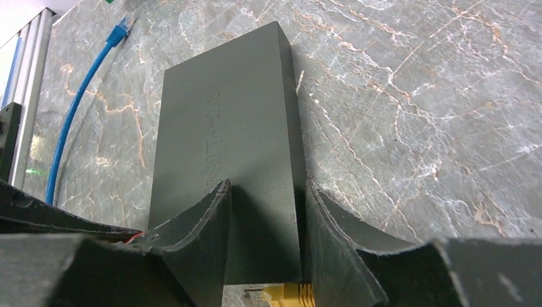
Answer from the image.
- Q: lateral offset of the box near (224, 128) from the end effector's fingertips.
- Left 0.027 m.
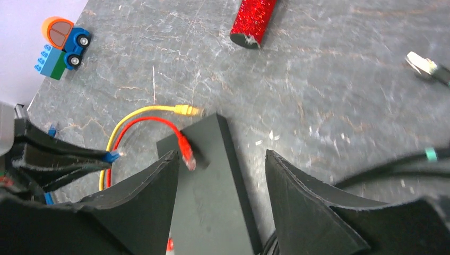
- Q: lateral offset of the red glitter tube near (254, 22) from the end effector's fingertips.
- Right 0.036 m.
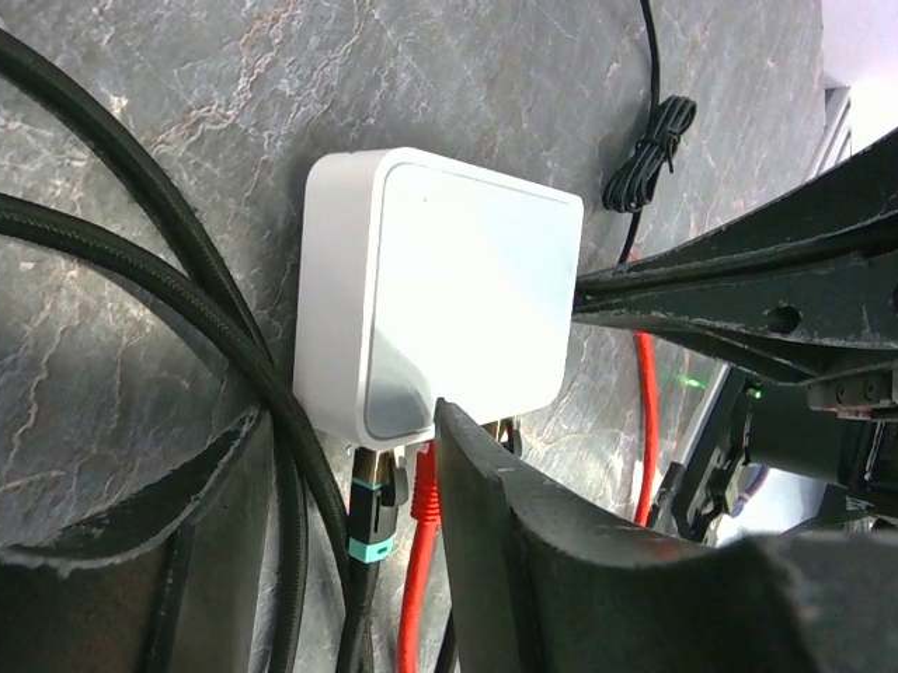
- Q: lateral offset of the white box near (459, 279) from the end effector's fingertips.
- Right 0.027 m.
